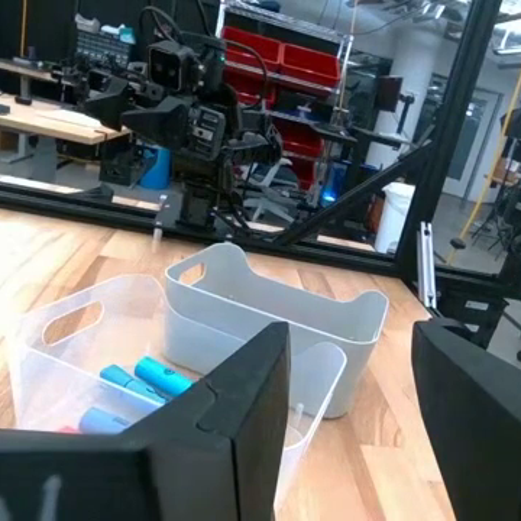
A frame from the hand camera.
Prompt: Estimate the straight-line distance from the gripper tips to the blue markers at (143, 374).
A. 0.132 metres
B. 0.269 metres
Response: B

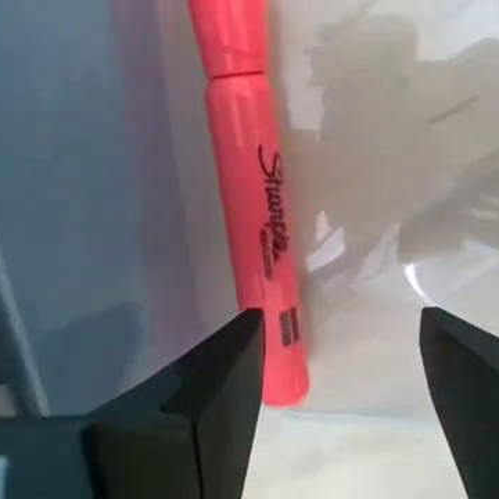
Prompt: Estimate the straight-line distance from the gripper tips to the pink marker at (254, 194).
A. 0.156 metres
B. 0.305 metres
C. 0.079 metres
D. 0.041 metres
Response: D

